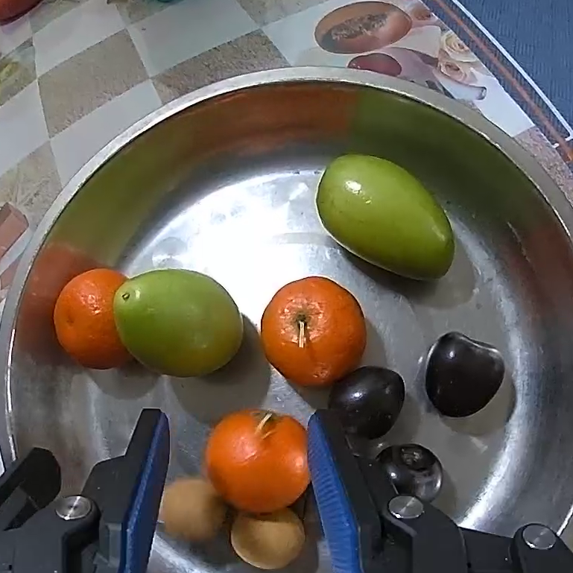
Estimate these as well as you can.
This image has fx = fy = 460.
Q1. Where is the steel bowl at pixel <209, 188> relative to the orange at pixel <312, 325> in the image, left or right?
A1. left

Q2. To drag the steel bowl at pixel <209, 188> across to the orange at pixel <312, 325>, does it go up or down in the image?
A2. down

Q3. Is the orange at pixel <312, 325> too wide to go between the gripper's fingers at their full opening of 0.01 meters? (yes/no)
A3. yes

